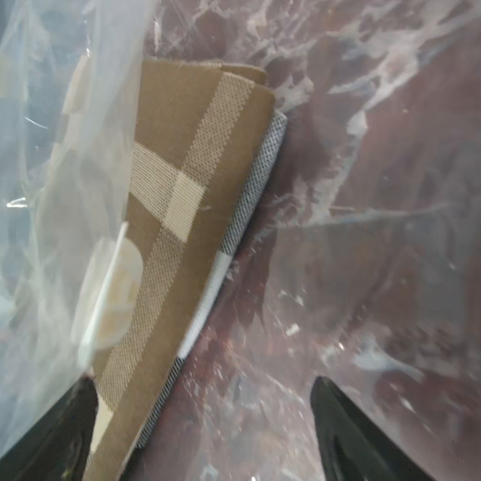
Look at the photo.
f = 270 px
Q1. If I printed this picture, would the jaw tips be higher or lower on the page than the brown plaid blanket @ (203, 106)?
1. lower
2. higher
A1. 1

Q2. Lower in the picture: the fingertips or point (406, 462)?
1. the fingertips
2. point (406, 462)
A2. 2

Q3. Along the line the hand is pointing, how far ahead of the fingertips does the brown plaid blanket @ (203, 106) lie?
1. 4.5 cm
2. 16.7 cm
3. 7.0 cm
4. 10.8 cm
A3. 4

